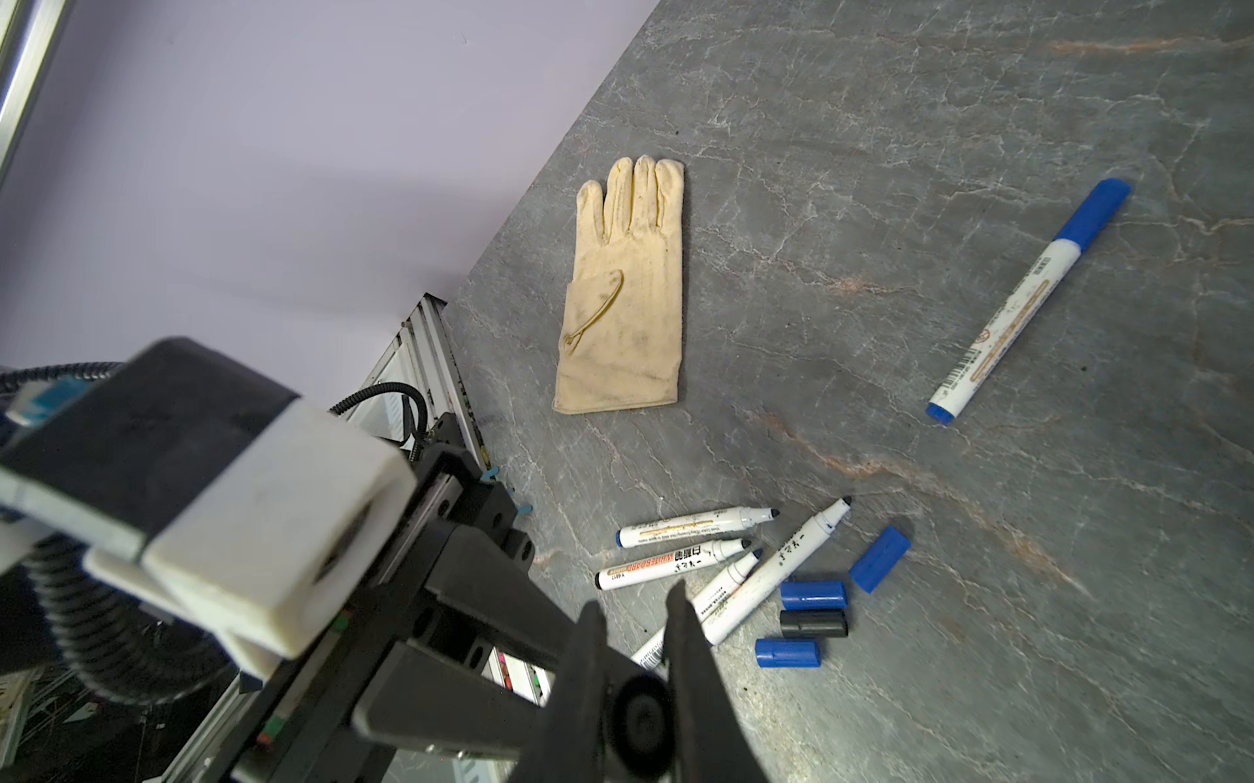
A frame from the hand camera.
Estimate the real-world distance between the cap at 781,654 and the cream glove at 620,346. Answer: Around 24.2 cm.
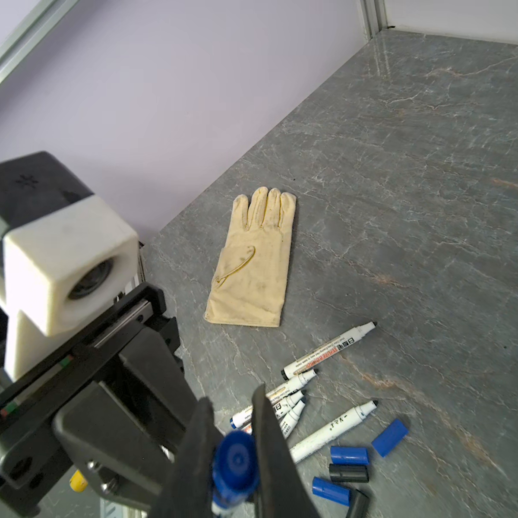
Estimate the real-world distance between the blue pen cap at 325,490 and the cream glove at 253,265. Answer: Around 27.7 cm.
